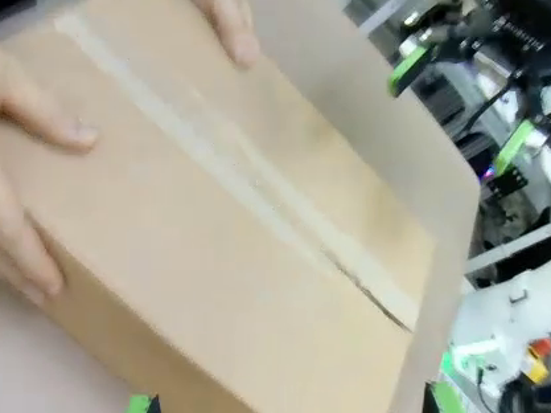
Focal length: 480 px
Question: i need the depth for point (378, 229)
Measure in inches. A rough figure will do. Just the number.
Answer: 15

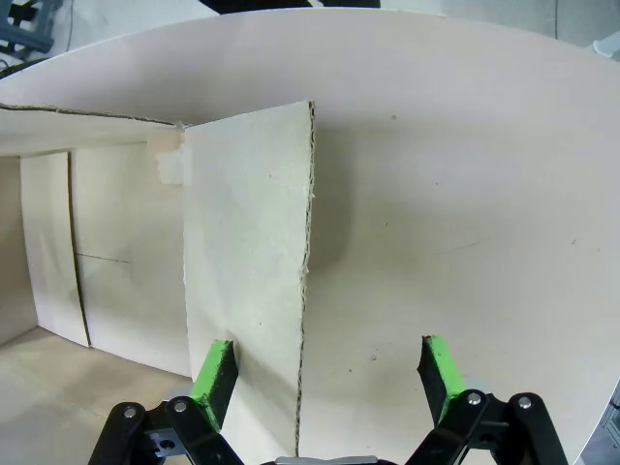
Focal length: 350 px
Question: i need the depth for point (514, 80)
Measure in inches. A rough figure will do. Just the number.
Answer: 9

